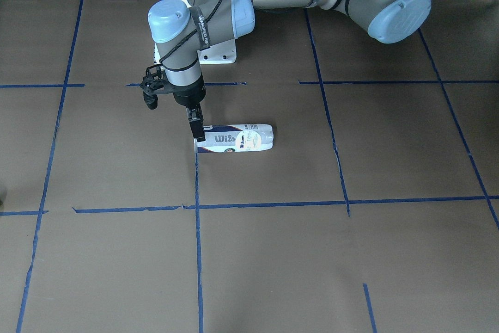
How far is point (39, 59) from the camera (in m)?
1.005
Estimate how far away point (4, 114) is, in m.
0.921
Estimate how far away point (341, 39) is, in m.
1.104
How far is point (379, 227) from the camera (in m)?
0.835
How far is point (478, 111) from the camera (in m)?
1.008
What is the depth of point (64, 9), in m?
1.096
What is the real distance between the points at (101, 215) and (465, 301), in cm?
91.2
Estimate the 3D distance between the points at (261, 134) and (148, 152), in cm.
31.6
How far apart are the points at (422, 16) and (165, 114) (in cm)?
67.2
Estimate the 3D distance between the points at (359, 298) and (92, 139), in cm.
80.1
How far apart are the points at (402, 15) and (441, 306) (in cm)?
66.8
